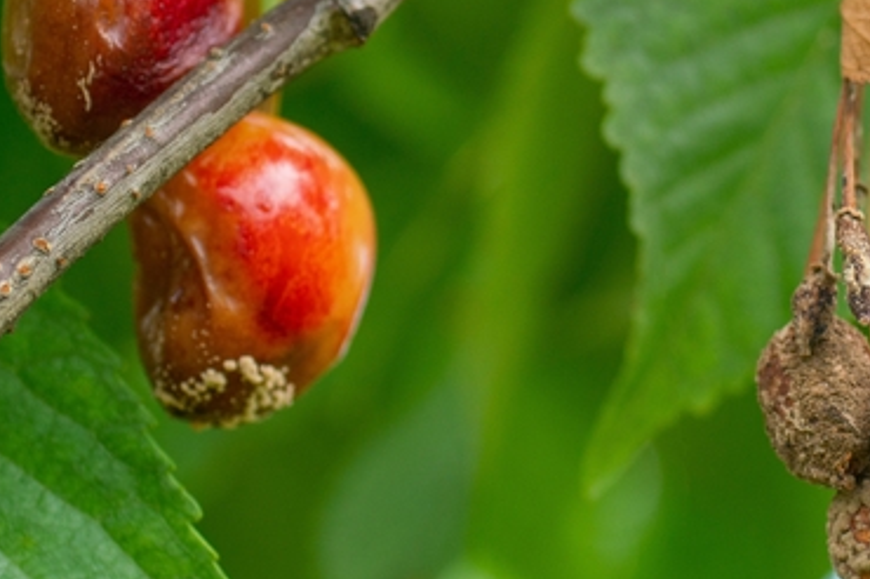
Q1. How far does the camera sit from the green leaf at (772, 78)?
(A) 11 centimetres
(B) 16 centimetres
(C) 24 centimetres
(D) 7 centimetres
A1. C

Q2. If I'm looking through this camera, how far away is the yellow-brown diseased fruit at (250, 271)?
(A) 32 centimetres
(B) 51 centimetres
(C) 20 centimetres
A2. C

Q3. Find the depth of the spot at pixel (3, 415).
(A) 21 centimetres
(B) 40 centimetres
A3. A

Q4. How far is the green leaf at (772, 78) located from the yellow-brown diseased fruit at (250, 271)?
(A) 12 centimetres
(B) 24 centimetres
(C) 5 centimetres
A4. C

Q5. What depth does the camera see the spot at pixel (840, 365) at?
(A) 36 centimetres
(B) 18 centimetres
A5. B

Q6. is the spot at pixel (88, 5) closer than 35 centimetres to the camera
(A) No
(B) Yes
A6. B

